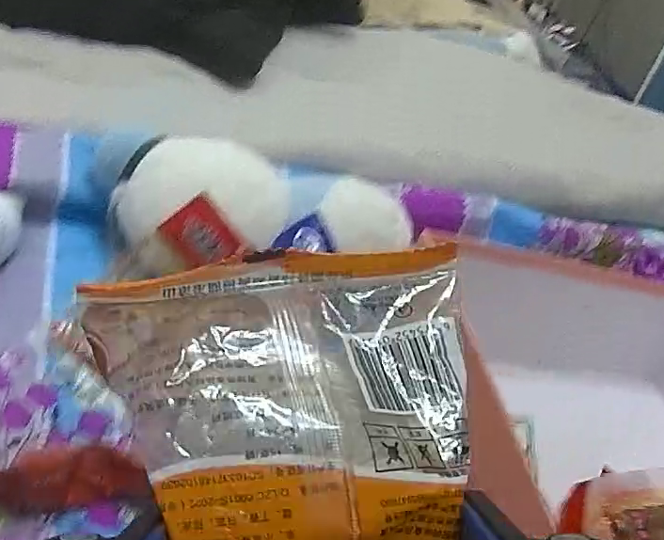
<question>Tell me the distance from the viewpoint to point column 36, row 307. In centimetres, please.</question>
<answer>About 49.1 cm.</answer>
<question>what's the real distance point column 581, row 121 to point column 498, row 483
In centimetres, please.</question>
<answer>About 84.0 cm.</answer>
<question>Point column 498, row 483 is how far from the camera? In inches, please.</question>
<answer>About 14.8 in.</answer>
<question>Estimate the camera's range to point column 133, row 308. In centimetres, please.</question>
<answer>About 14.1 cm.</answer>
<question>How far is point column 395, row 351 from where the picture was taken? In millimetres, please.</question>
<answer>About 153 mm.</answer>
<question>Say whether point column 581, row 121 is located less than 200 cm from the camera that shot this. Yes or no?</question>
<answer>Yes.</answer>
